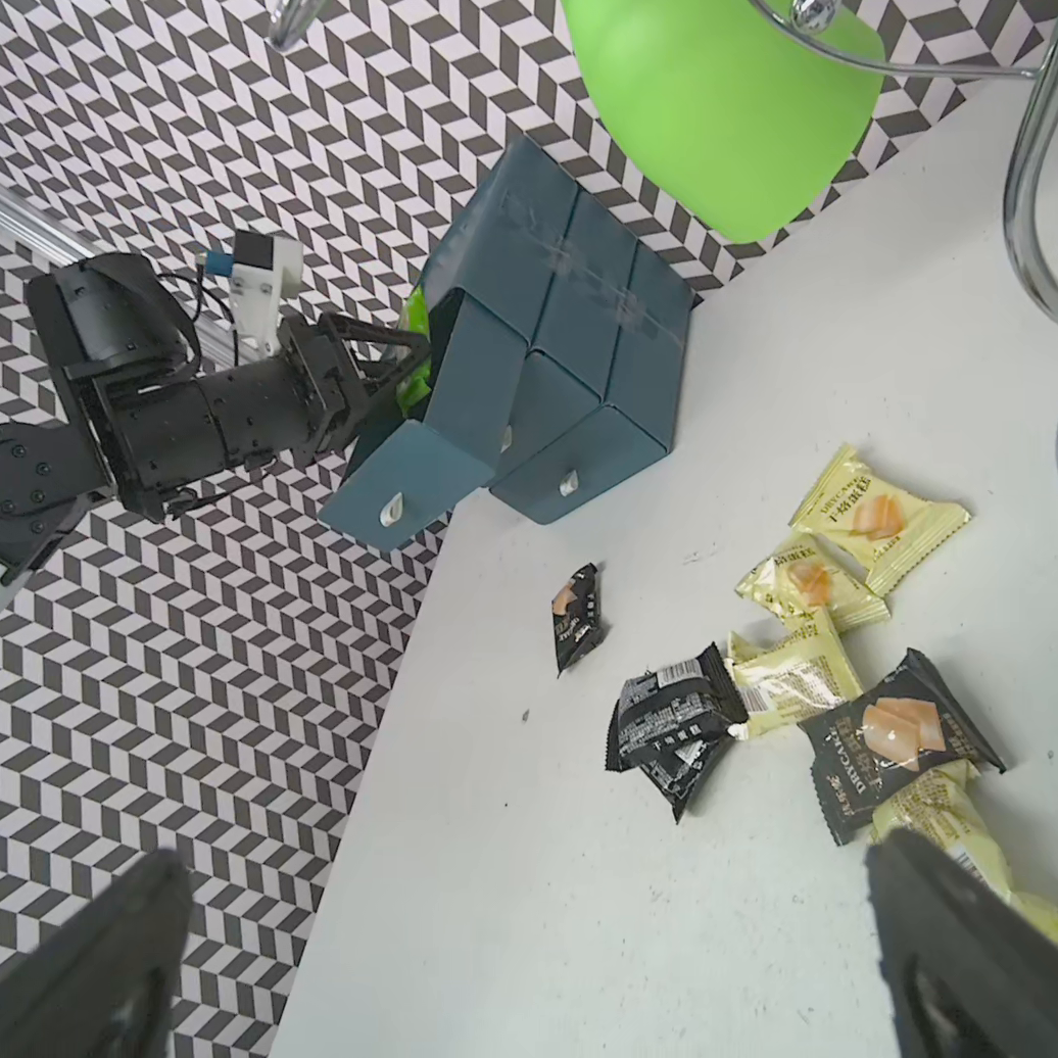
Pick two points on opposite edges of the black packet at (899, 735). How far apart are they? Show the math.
Real size ≈ 6.6 cm
Edge pixels: (812, 777), (961, 707)
Size in pixels = sqrt((961 - 812)^2 + (777 - 707)^2) = 165 px
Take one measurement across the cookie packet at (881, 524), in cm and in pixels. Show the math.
Real size ≈ 6.6 cm
Edge pixels: (818, 480), (926, 556)
Size in pixels = sqrt((926 - 818)^2 + (556 - 480)^2) = 132 px
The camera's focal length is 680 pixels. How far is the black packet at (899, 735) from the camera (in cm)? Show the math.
Distance from the camera = focal length * real size / size in pixels = 680 * 6.6 / 165 = 27.2 cm
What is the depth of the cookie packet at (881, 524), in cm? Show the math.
Distance from the camera = focal length * real size / size in pixels = 680 * 6.6 / 132 = 34.0 cm
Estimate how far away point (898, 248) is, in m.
0.453
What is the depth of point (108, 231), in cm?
84.4
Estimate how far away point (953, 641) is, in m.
0.301
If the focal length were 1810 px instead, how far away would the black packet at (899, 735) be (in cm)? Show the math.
Distance from the camera = focal length * real size / size in pixels = 1810 * 6.6 / 165 = 72.4 cm
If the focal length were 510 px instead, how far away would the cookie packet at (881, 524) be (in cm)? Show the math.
Distance from the camera = focal length * real size / size in pixels = 510 * 6.6 / 132 = 25.5 cm
